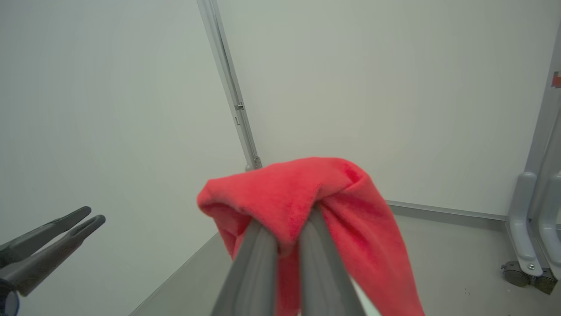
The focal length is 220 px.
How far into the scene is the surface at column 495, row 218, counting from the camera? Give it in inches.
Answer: 25.3 in
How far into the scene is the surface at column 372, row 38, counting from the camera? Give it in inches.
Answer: 24.3 in
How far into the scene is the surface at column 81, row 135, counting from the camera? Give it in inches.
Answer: 19.6 in
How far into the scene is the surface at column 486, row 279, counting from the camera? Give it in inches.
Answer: 21.6 in
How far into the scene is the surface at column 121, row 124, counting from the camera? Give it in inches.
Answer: 22.1 in
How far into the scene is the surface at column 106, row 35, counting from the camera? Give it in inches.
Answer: 20.4 in
